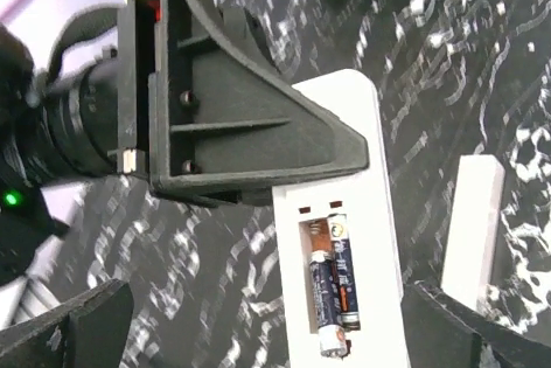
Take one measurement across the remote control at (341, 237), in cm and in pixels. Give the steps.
Actual span: about 4.8 cm
Opposite edges: (276, 244), (395, 232)
Span in pixels = sqrt((395 - 276)^2 + (244 - 232)^2) = 120 px
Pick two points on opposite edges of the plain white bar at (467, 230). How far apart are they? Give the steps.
Actual span: about 3.3 cm
Opposite edges: (450, 228), (496, 234)
Span in pixels = sqrt((496 - 450)^2 + (234 - 228)^2) = 46 px
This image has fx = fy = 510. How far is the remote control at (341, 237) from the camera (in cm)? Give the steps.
Distance = focal length * actual span / span in pixels = 510 * 4.8 / 120 = 20.4 cm
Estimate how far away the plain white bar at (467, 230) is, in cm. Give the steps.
Distance = focal length * actual span / span in pixels = 510 * 3.3 / 46 = 36.6 cm
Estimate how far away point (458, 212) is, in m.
0.365
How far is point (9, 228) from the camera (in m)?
0.264
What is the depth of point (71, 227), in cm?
71.6
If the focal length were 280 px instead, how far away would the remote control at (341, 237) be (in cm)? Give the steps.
Distance = focal length * actual span / span in pixels = 280 * 4.8 / 120 = 11.2 cm
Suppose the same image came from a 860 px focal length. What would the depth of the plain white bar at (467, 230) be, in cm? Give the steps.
Distance = focal length * actual span / span in pixels = 860 * 3.3 / 46 = 61.7 cm
